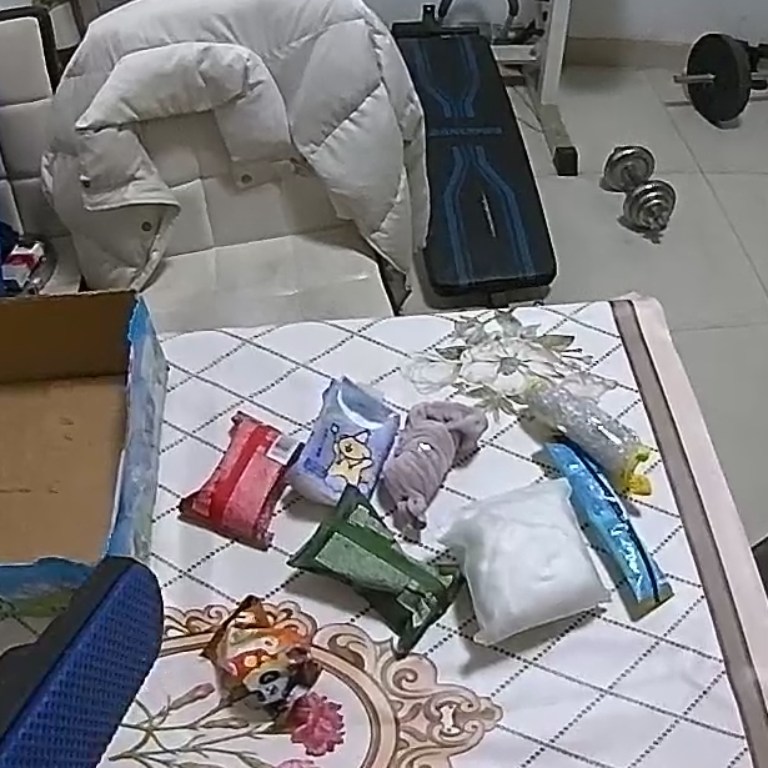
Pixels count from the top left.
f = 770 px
Question: To push the white pouch aside, should the gripper travel along the left or right part of the frame?
Answer: Right

Question: Assuming grippers parked at each side edge of the image and the closer one picks things up, will the left gripper pick up the white pouch?
Answer: No

Question: If you slide a card upward over the picture from the bottom, which of the white pouch or the puffy white coat disappears later?
Answer: The puffy white coat

Question: Reading the picture downward from its upper edge, which comes last, the puffy white coat or the white pouch?
Answer: The white pouch

